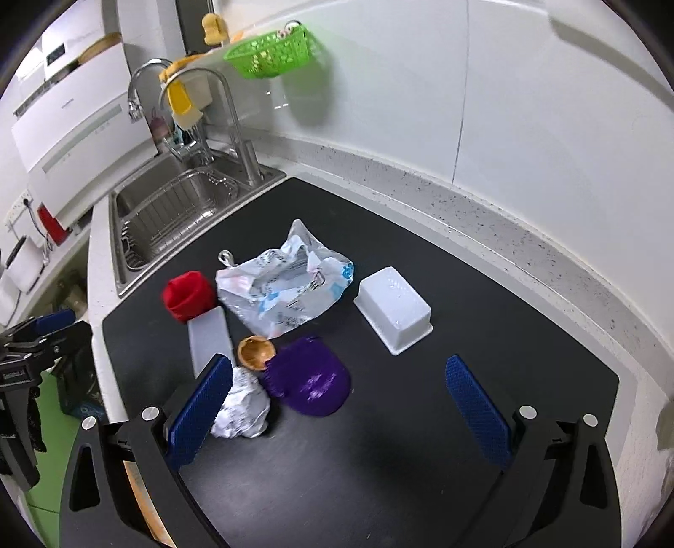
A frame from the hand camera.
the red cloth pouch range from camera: 0.260m
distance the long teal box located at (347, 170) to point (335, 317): not in view
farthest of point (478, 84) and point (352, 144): point (352, 144)
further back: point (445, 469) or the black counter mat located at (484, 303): the black counter mat located at (484, 303)
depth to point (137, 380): 0.238m
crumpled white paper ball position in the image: (242, 406)
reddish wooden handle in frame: no
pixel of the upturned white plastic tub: (394, 307)
